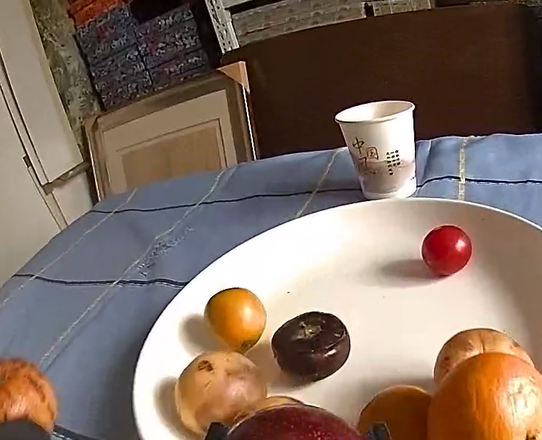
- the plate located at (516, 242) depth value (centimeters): 25.3
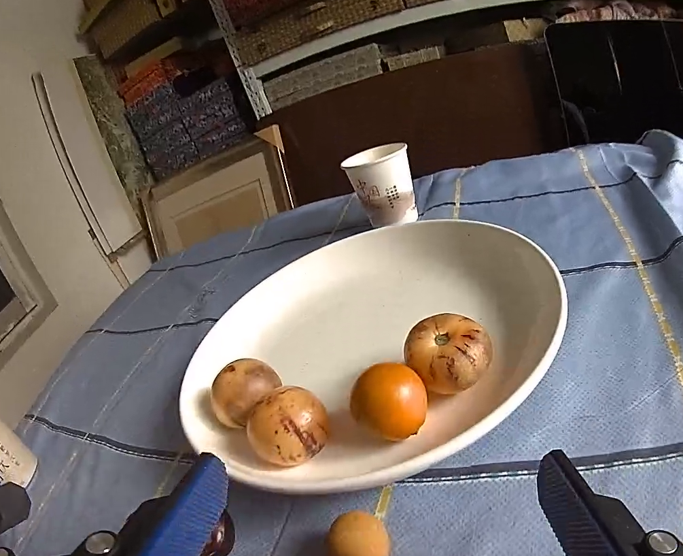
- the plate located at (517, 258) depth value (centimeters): 26.8
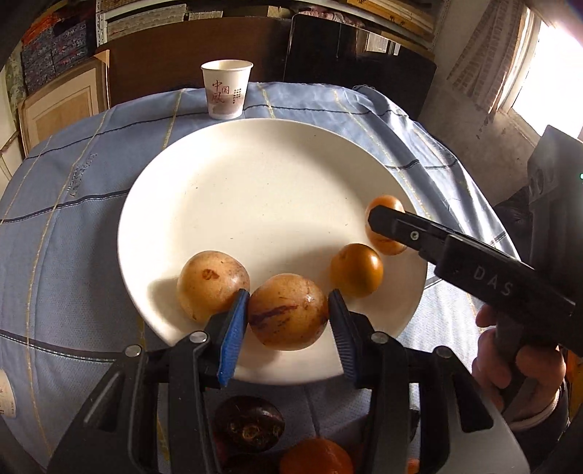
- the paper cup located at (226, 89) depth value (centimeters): 24.4
